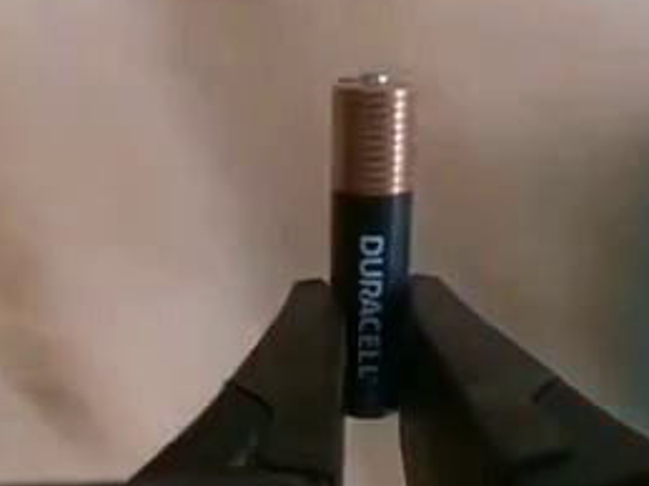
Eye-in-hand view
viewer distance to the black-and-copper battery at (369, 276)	9.7 centimetres
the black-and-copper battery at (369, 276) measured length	4.0 centimetres
